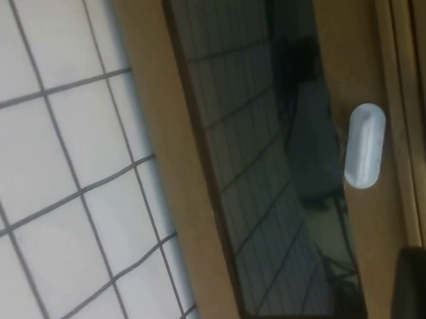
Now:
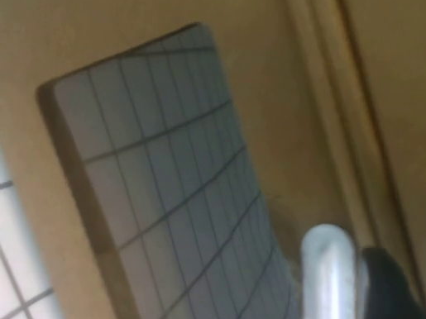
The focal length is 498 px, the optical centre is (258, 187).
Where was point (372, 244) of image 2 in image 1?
[400, 116]
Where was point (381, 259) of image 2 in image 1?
on the gripper
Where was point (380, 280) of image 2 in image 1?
on the gripper
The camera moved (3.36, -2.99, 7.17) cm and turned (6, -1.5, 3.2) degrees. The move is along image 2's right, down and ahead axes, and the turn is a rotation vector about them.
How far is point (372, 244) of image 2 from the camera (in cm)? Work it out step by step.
Match in image 1: (400, 116)
Lens distortion: small
With the camera's turn undone = (400, 116) rotated by (-6, 1.5, -3.2) degrees = (410, 160)
Shift in y = 160 - 244 = -84 px
Pixels from centre = 160 - 187 = -27 px
Depth = (focal length * move down - pixels from centre * move ahead) / shift = (498 * (-2.99) - (-27) * 7.17) / (-84) = (-1489.02 - (-193.59)) / (-84) = -1295.43 / (-84) = 15.4 cm
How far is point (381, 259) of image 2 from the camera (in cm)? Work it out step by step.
Match in image 1: it moves with the camera, so can't triangulate
Depth by eye ≈ 10.4 cm
